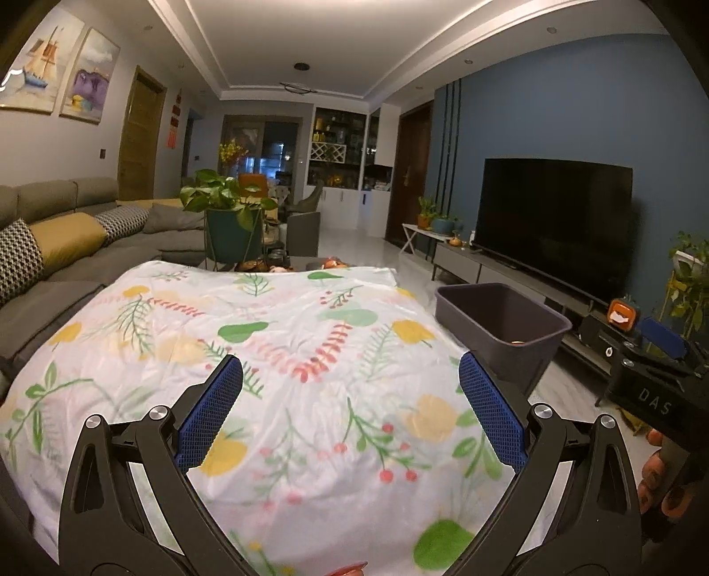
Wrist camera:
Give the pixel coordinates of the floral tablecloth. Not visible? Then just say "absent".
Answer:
column 275, row 355
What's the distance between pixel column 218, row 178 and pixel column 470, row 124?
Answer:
274.2 cm.
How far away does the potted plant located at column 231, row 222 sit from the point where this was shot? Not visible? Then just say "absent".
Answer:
64.7 cm.
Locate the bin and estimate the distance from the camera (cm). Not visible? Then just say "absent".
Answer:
column 505, row 328, 52.4 cm
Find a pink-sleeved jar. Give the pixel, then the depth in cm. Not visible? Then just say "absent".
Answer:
absent
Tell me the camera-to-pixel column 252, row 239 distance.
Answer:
70.0 cm.
